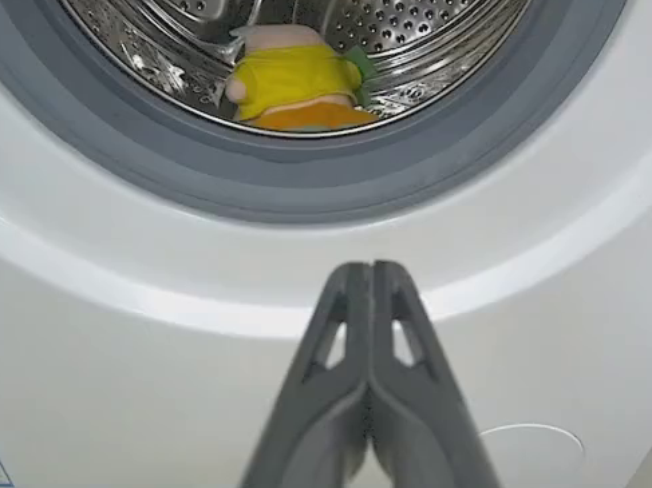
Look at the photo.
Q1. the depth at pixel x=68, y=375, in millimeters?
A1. 471 millimeters.

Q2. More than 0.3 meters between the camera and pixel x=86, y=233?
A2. Yes.

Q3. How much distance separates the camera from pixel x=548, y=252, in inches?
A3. 15.7 inches.

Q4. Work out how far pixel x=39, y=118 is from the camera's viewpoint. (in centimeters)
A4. 36.6 centimeters.

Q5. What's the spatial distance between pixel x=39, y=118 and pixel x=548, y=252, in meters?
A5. 0.303 meters.

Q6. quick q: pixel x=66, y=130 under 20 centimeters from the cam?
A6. No.

